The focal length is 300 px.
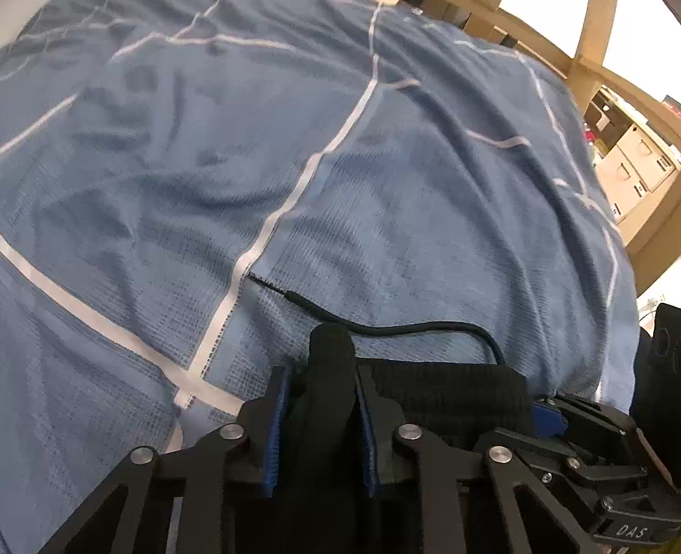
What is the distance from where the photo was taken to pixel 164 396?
0.11 meters

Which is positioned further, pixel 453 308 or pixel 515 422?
pixel 453 308

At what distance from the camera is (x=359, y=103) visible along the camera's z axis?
0.764ft

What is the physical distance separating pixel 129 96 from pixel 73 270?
17.9 centimetres

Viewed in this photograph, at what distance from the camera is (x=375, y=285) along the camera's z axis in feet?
0.53

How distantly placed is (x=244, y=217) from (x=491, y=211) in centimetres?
15.9

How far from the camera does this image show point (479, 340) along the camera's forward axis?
0.16 m

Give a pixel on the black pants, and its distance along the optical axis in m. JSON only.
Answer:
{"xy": [445, 382], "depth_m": 0.122}

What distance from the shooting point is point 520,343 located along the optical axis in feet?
0.51

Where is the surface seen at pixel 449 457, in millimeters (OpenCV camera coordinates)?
(28, 43, 61)

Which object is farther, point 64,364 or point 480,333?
point 480,333

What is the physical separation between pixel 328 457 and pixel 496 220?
0.18 metres

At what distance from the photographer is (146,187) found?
0.494 ft

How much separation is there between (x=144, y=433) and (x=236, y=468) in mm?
73

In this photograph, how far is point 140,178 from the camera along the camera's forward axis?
152 millimetres

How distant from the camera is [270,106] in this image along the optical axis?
0.21 meters

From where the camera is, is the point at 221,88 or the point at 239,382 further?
the point at 221,88

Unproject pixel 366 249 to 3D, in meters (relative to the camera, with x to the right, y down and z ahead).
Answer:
(0.015, -0.015, 0.168)

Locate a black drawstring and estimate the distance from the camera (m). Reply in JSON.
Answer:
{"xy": [372, 330], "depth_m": 0.146}
